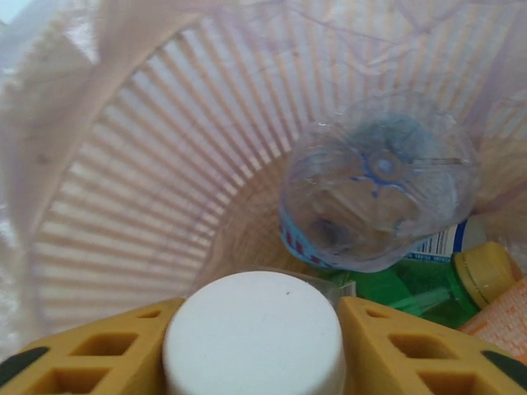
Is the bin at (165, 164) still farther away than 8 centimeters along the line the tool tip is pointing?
no

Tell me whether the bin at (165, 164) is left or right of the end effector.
left

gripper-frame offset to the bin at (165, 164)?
3.4 centimeters to the left, 3.2 centimeters up and 3.5 centimeters forward

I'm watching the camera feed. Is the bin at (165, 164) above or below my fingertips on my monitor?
above

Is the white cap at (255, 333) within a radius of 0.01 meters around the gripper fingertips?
no

